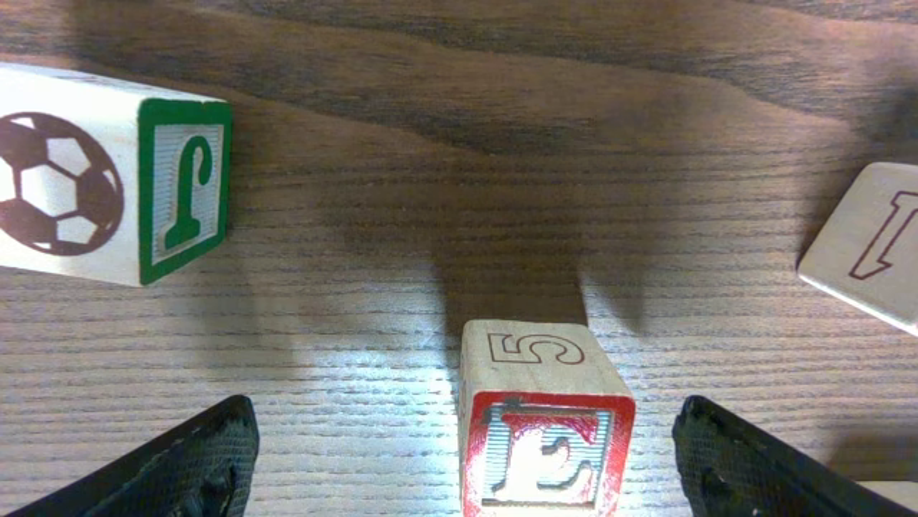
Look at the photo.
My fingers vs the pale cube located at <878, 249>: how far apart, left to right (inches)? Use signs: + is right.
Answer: 3.3
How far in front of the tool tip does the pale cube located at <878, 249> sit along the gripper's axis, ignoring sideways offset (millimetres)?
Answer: 13
